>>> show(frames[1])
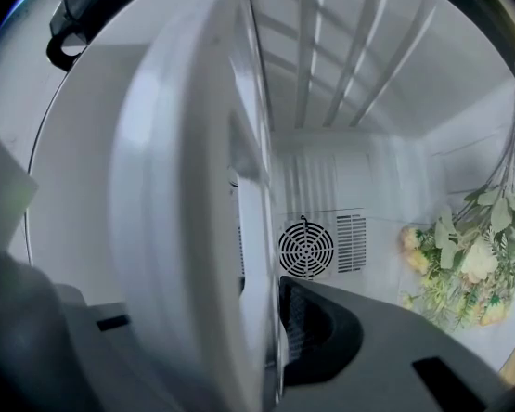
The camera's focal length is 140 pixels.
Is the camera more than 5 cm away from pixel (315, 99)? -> Yep.
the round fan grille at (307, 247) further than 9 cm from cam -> Yep.
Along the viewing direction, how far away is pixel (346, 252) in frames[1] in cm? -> Around 17.9 cm.
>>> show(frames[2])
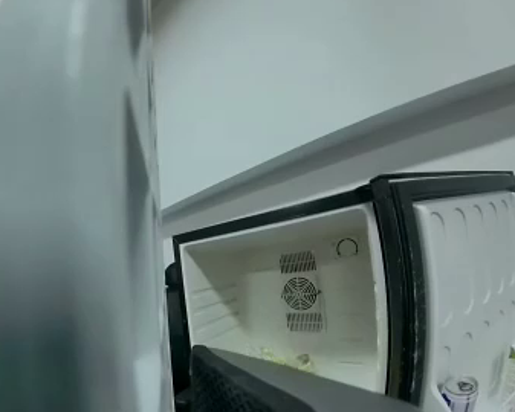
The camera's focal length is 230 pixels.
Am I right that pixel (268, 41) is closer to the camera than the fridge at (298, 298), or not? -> Nope.
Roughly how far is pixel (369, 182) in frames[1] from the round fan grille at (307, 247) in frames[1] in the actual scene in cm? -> Around 14.3 cm.
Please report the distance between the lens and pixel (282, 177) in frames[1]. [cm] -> Around 20.1 cm.
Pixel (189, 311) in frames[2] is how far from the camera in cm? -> Around 46.3 cm.
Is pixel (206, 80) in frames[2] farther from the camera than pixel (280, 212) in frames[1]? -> Yep.
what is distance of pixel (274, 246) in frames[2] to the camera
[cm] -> Around 62.3 cm.
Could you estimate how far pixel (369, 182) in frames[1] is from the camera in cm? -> Around 18.1 cm.
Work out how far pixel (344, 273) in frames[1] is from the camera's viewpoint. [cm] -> Around 17.7 cm.
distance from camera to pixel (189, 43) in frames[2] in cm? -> Around 124.3 cm.
